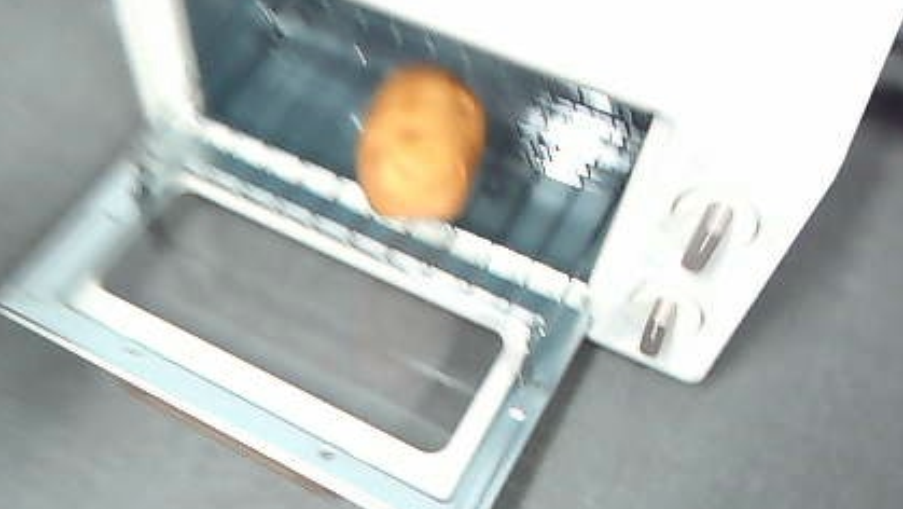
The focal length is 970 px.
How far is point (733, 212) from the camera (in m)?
0.42
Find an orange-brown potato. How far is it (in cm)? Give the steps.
Position in the image: (419, 154)
Endpoints: (402, 217), (439, 68)
Size in pixels = √((439 - 402)² + (217 - 68)²) = 154 px
Real size ≈ 7.6 cm
Distance from the camera = focal length · real size / size in pixels = 970 · 7.6 / 154 = 47.9 cm
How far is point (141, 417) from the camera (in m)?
0.56
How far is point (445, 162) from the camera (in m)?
0.48
